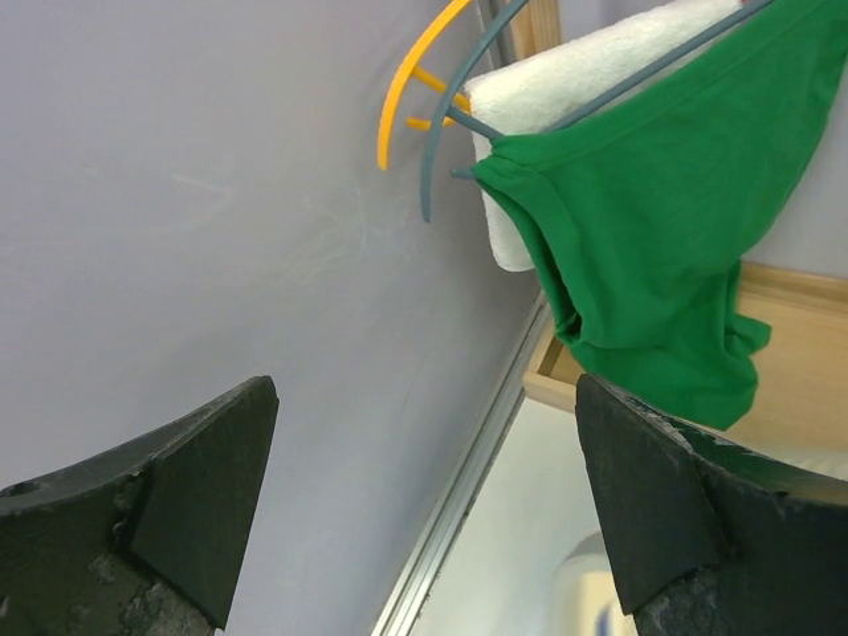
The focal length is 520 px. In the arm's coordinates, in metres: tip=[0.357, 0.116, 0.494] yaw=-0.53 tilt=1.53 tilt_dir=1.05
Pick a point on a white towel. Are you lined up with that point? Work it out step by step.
White towel: at (520, 98)
Going straight down, the gripper lands at: (569, 609)
Gap right in the image ≈ 0.044 m (measured parallel to the ground, though from here the point appears left of the landing spot)
Gap up in the image ≈ 0.225 m
Image right, in the arm's axes = (cos(yaw), sin(yaw)) = (cos(-0.53), sin(-0.53)) = (0.863, -0.506)
Image up, in the arm's axes = (-sin(yaw), cos(yaw)) = (0.506, 0.863)
Move = gap right × image right + gap up × image up = 0.044 × (0.863, -0.506) + 0.225 × (0.506, 0.863) = (0.152, 0.172) m
Target = tip + move = (0.357, 0.116) + (0.152, 0.172) = (0.509, 0.288) m
Distance to move = √(0.152² + 0.172²) = 0.230 m
Lined up (within 0.02 m)? 0.230 ≥ 0.02, so no
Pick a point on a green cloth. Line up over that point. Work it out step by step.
Green cloth: at (637, 206)
Going straight down, the gripper lands at: (569, 609)
Gap right in the image ≈ 0.115 m
Gap up in the image ≈ 0.225 m
Image right, in the arm's axes = (cos(yaw), sin(yaw)) = (cos(-0.53), sin(-0.53)) = (0.863, -0.506)
Image up, in the arm's axes = (-sin(yaw), cos(yaw)) = (0.506, 0.863)
Move = gap right × image right + gap up × image up = 0.115 × (0.863, -0.506) + 0.225 × (0.506, 0.863) = (0.213, 0.136) m
Target = tip + move = (0.357, 0.116) + (0.213, 0.136) = (0.570, 0.252) m
Distance to move = √(0.213² + 0.136²) = 0.253 m
Already lined up (within 0.02 m)? 0.253 ≥ 0.02, so no
